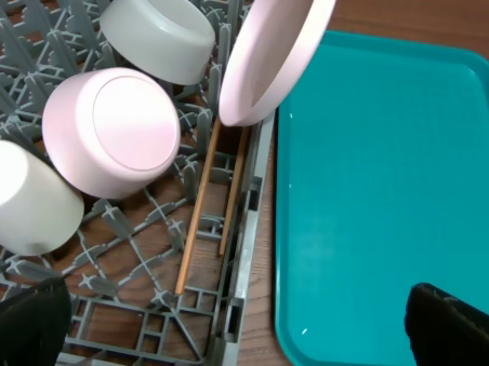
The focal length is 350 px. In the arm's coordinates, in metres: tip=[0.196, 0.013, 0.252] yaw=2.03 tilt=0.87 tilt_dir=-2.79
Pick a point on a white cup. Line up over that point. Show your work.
White cup: at (10, 197)
Spot straight below the gripper: (205, 314)
Offset right in the picture ≈ -0.141 m
Offset up in the picture ≈ 0.071 m
Picture right, in the arm's axes = (cos(yaw), sin(yaw)) = (cos(2.03), sin(2.03)) = (-0.443, 0.896)
Picture up, in the arm's axes = (-sin(yaw), cos(yaw)) = (-0.896, -0.443)
Move = offset right × picture right + offset up × picture up = -0.141 × (-0.443, 0.896) + 0.071 × (-0.896, -0.443) = (-0.001, -0.158) m
Goal = tip + move = (0.196, 0.013) + (-0.001, -0.158) = (0.195, -0.145) m
Distance to move = √((-0.001)² + (-0.158)²) = 0.158 m
Lined up before the move (within 0.02 m)? 0.158 ≥ 0.02, so no
